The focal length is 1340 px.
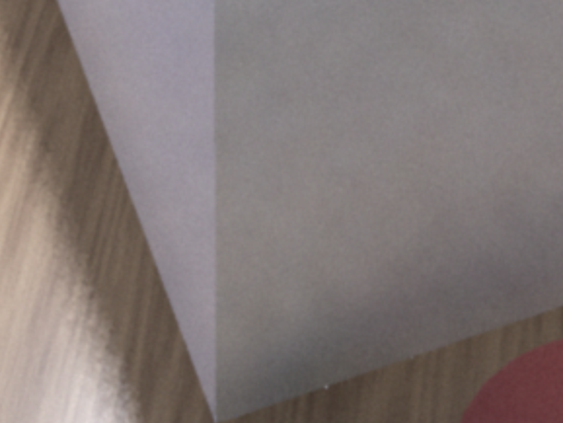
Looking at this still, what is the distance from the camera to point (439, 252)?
366 mm

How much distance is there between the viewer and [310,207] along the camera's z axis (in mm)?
318

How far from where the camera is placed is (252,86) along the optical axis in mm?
266

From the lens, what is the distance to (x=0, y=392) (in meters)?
0.41

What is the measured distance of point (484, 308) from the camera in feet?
1.36

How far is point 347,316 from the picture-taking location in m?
0.38

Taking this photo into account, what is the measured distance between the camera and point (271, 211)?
0.31m
